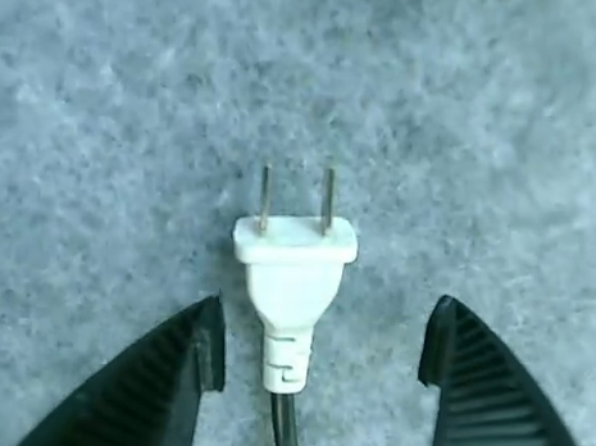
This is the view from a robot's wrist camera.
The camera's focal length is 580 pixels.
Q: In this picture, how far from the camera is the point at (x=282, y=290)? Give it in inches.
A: 4.4
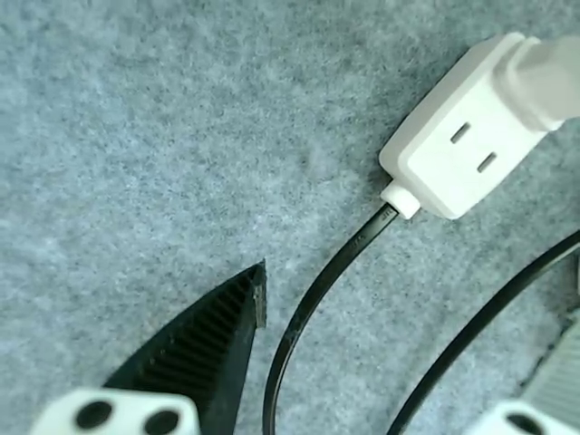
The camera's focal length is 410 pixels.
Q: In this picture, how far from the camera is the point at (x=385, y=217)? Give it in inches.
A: 4.9
